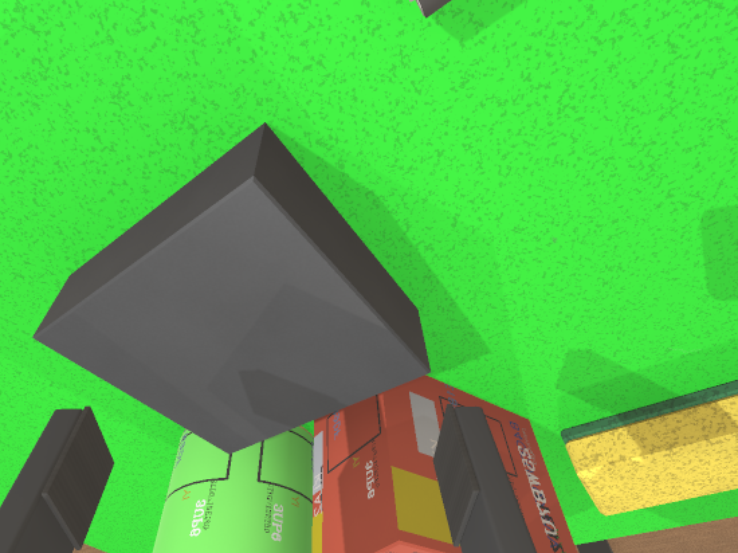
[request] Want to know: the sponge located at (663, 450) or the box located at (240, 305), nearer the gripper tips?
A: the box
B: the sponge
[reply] A
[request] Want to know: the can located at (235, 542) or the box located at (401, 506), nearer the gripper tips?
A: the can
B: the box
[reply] B
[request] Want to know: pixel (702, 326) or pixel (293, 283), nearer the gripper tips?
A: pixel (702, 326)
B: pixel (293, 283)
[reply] B
